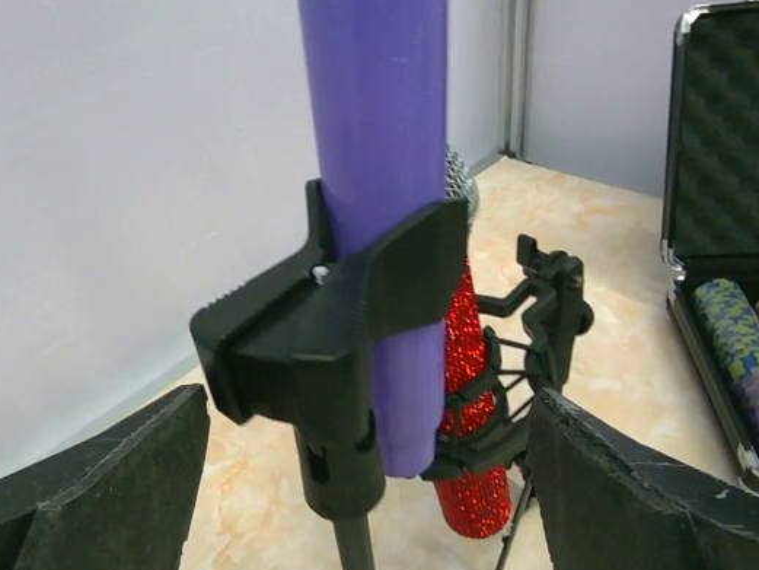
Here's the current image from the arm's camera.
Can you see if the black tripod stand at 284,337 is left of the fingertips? Yes.
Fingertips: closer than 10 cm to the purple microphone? Yes.
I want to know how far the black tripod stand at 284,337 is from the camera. ~13.0 cm.
